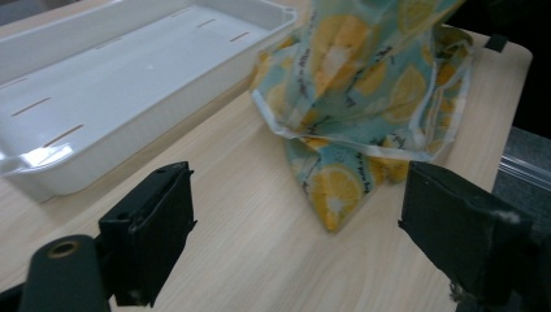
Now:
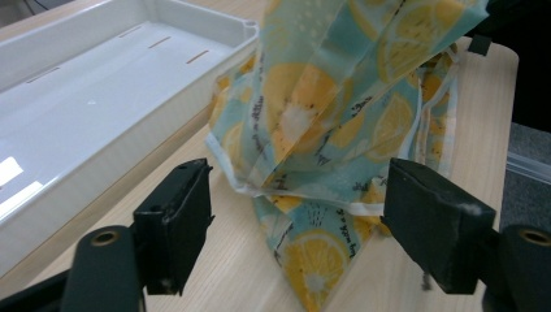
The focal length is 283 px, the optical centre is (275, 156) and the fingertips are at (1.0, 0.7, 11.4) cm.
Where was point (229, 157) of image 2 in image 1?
[270, 109]
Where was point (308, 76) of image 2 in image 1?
[348, 23]
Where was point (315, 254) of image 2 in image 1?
[336, 182]
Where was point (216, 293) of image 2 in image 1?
[254, 212]
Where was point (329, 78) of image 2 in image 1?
[363, 24]
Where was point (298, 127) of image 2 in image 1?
[337, 63]
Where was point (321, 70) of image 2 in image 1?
[358, 18]
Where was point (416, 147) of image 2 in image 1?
[427, 120]
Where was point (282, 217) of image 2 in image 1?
[311, 159]
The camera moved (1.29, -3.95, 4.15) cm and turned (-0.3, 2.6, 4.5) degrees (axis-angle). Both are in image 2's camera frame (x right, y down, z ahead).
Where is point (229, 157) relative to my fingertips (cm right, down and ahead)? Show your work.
In image 1: (270, 109)
Lens distortion: small
With the camera's turn undone = (270, 109) rotated by (0.3, -2.6, -4.5) degrees = (253, 108)
Parallax in y = 108 - 157 = -49 px
Pixels from centre = 108 - 156 = -48 px
Depth = (focal length * move down - pixels from centre * move ahead) / parallax = (283 * (-3.95) - (-48) * 4.15) / (-49) = (-1117.85 - (-199.2)) / (-49) = -918.65 / (-49) = 18.7 cm
Right of the camera = (x - centre x) * depth / focal length = (229 - 275) * 18.7 / 283 = -3.0 cm
Down from the camera = (y - centre y) * depth / focal length = (157 - 156) * 18.7 / 283 = 0.1 cm
From the fingertips = (right, down, depth) - fingertips = (-3.0, 0.1, 18.7) - (1.0, 0.7, 11.4) = (-4.0, -0.6, 7.3) cm
Between the fingers? no
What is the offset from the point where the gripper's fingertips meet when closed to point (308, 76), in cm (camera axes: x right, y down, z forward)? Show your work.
In image 1: (348, 23)
Lens distortion: small
With the camera's turn undone = (348, 23) rotated by (0.3, -2.6, -4.5) degrees = (324, 18)
Parallax in y = 18 - 76 = -58 px
Pixels from centre = 18 - 156 = -138 px
Depth = (focal length * move down - pixels from centre * move ahead) / parallax = (283 * (-3.95) - (-138) * 4.15) / (-58) = (-1117.85 - (-572.7)) / (-58) = -545.15 / (-58) = 9.4 cm
Right of the camera = (x - centre x) * depth / focal length = (308 - 275) * 9.4 / 283 = 1.1 cm
Down from the camera = (y - centre y) * depth / focal length = (76 - 156) * 9.4 / 283 = -2.7 cm
From the fingertips = (right, down, depth) - fingertips = (1.1, -2.7, 9.4) - (1.0, 0.7, 11.4) = (0.1, -3.4, -2.0) cm
Between the fingers? no
